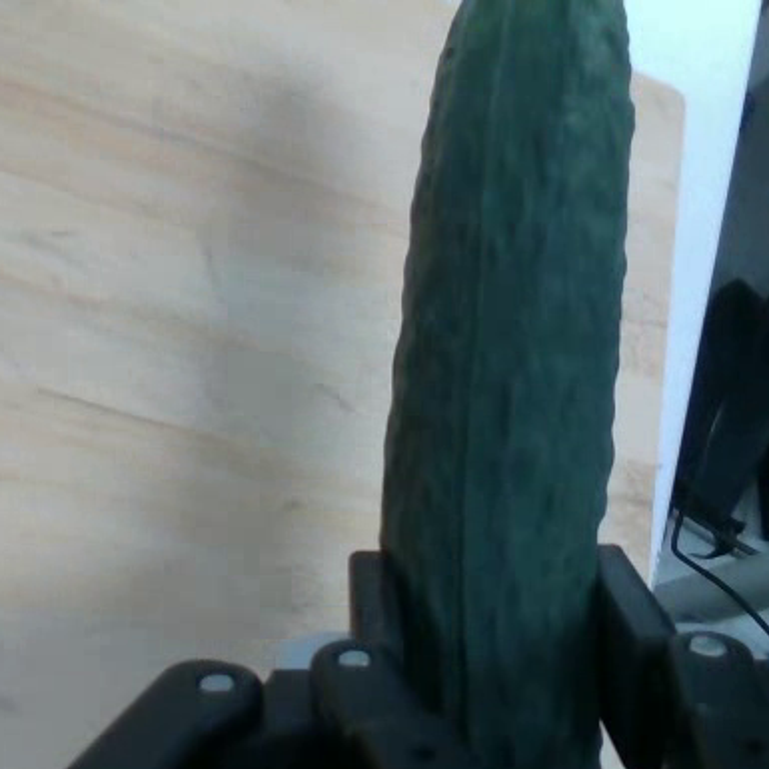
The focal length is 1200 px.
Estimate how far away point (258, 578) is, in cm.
26.6
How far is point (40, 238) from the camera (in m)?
0.27
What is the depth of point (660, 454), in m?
0.32
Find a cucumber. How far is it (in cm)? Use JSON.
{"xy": [498, 444], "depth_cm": 17.3}
